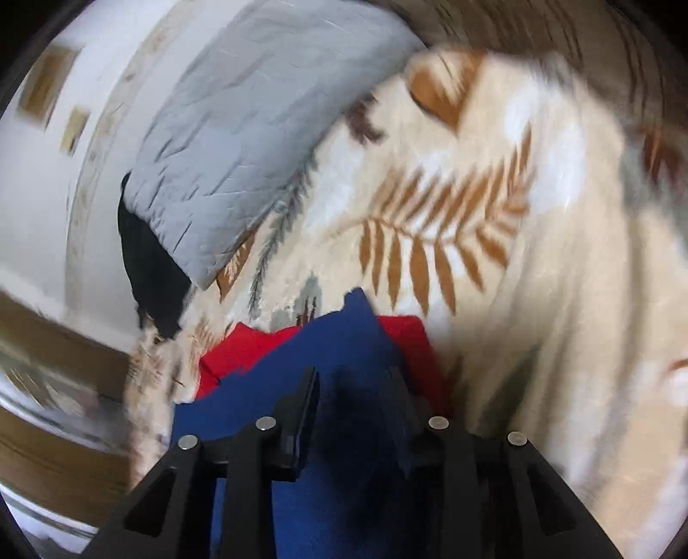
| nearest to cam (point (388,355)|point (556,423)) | point (556,423) |
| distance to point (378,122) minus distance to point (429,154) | 5.2cm |
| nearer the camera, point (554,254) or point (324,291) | point (554,254) |
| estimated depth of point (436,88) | 18.4cm |
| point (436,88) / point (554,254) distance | 20.5cm |
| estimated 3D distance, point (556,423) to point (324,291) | 19.2cm |
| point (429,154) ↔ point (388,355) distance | 16.2cm |
